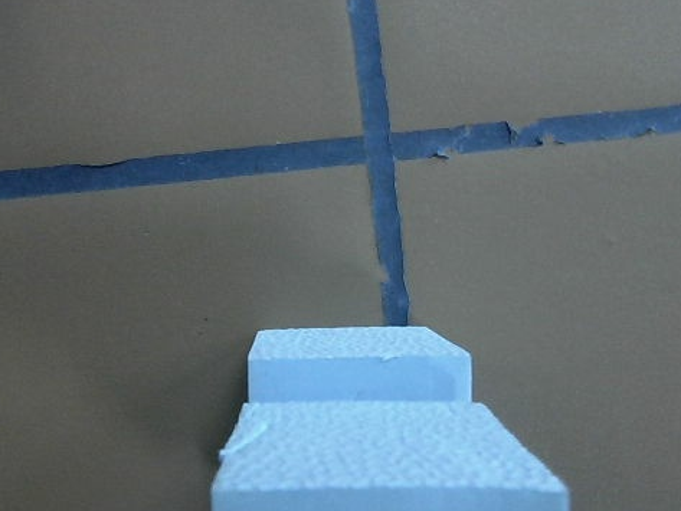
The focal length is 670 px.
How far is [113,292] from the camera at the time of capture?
22.7 centimetres

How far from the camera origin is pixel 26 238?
22.3cm

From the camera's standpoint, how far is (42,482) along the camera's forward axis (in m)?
0.226

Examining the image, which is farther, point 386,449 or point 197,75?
point 197,75

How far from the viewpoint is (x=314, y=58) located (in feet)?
0.757

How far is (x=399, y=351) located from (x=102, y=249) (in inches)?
4.32

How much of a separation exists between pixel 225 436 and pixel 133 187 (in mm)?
91

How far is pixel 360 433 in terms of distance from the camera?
135 millimetres

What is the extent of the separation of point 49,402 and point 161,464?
0.043 meters

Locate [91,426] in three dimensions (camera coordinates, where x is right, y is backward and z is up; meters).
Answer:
(-0.085, -0.227, -0.058)

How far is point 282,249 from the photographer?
231mm

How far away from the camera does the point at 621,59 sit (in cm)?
24.1

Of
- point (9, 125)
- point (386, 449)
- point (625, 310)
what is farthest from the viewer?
point (625, 310)

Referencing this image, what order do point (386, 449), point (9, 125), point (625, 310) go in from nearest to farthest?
point (386, 449)
point (9, 125)
point (625, 310)

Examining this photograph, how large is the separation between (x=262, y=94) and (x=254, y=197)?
3.6cm

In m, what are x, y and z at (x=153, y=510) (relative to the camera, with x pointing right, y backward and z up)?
(-0.064, -0.230, -0.087)

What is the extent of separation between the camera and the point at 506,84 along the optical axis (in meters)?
0.237

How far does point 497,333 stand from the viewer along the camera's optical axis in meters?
0.239

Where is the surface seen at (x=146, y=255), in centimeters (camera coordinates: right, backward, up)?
(-6.6, -22.7, 0.0)

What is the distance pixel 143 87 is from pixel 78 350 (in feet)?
0.303

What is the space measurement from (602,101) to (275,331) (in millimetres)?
142

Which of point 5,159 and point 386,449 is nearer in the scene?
point 386,449
